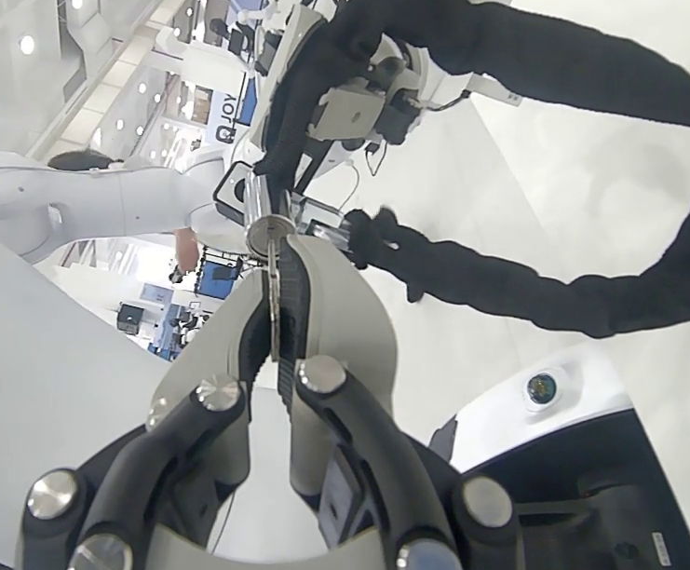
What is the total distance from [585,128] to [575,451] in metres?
0.528

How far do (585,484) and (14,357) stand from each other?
856mm

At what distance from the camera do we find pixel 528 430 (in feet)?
2.573

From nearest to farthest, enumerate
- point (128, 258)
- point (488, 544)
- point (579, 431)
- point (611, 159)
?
1. point (488, 544)
2. point (611, 159)
3. point (579, 431)
4. point (128, 258)

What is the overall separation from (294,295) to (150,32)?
278.55 inches

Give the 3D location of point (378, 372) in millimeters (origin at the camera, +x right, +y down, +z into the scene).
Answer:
(8, 19, 100)

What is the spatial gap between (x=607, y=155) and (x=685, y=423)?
22.9cm

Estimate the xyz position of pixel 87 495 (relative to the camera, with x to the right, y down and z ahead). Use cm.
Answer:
(-4.2, 3.6, 6.9)

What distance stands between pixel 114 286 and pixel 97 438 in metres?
5.004

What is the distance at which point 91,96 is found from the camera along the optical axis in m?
5.298

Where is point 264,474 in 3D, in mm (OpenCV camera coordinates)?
(-68, 179, 419)

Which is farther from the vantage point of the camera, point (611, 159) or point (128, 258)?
point (128, 258)

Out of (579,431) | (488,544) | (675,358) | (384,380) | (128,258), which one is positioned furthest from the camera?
(128,258)

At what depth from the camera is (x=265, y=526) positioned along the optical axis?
0.401 meters

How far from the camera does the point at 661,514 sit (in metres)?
0.703

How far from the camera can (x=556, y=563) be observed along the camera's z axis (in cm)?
75.1

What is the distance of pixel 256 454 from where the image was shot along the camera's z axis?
42.9cm

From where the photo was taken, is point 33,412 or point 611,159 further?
point 611,159

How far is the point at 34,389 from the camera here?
34.1cm

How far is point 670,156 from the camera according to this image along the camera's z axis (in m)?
0.367

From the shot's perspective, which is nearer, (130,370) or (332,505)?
(332,505)

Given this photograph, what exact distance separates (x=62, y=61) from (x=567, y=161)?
613.5 centimetres

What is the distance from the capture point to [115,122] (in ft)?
18.101
